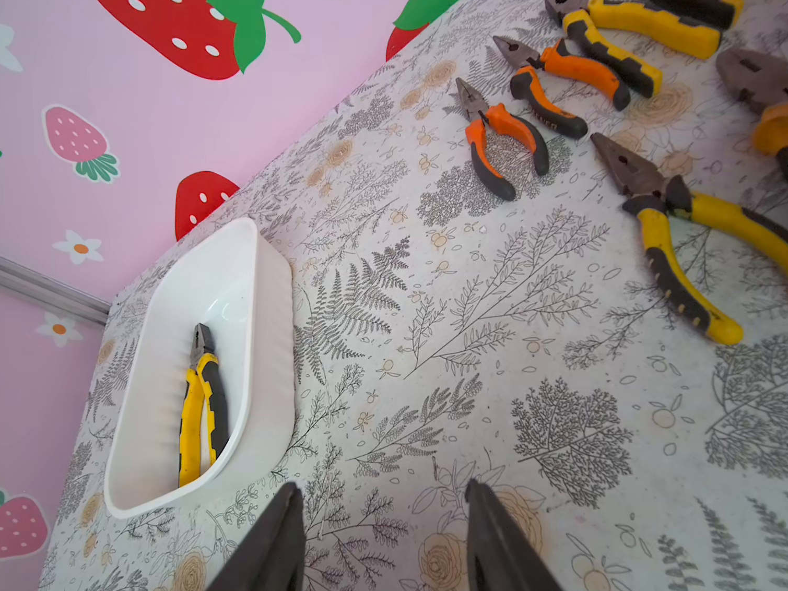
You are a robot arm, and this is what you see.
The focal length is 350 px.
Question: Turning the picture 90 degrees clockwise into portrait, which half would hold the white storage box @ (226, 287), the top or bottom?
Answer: top

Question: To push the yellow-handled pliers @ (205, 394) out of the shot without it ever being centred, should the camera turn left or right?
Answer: right

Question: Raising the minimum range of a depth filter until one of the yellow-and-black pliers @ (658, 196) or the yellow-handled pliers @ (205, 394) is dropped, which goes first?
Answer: the yellow-and-black pliers

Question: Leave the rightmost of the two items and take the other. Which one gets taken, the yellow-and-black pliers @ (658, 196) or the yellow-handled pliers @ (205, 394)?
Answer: the yellow-handled pliers

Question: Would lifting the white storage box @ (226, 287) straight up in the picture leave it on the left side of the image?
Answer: yes

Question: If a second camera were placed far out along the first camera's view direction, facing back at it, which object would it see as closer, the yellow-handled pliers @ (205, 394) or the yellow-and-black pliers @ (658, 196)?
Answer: the yellow-handled pliers

